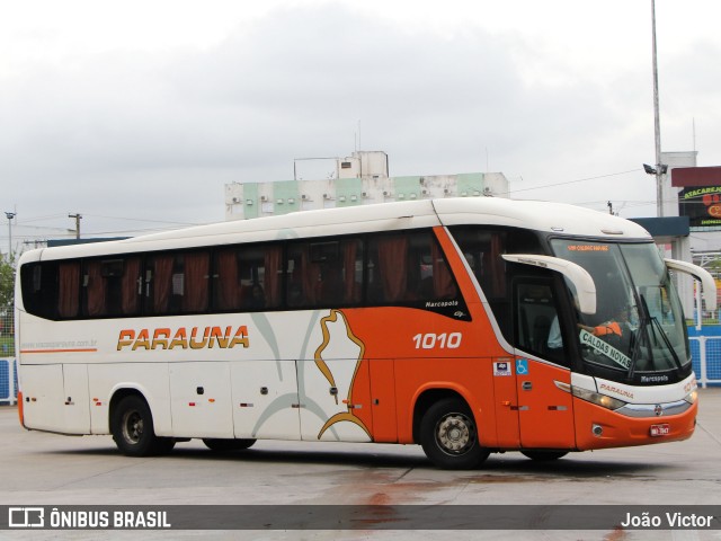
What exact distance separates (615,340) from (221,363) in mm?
6515

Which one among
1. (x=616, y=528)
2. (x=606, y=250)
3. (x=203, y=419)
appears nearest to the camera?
(x=616, y=528)

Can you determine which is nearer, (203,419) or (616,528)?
(616,528)

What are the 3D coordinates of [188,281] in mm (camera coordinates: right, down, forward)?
(-2690, 168, 18594)

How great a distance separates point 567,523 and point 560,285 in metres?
4.46

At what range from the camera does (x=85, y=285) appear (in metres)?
20.1

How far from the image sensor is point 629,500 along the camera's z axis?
11.8 meters

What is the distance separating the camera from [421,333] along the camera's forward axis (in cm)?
1561

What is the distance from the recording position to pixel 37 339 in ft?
68.4

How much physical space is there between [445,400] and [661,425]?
9.22 ft

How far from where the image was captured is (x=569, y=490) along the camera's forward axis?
1285 cm

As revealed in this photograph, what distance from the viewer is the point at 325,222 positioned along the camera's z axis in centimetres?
1681

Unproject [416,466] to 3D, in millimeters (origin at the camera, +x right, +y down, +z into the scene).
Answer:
(774, 2713, 16484)

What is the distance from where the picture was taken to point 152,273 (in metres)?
19.1

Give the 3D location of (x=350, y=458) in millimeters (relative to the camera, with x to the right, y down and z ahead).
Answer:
(-148, 2907, 18406)

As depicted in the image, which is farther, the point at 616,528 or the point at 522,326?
the point at 522,326

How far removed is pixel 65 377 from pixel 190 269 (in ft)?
11.7

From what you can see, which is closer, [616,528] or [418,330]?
[616,528]

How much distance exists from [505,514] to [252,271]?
7.53 metres

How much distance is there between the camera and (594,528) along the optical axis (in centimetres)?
1016

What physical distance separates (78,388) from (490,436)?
8.39m

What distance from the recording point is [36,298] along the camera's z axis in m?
21.0

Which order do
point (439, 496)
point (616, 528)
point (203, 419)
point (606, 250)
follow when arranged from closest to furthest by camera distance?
1. point (616, 528)
2. point (439, 496)
3. point (606, 250)
4. point (203, 419)
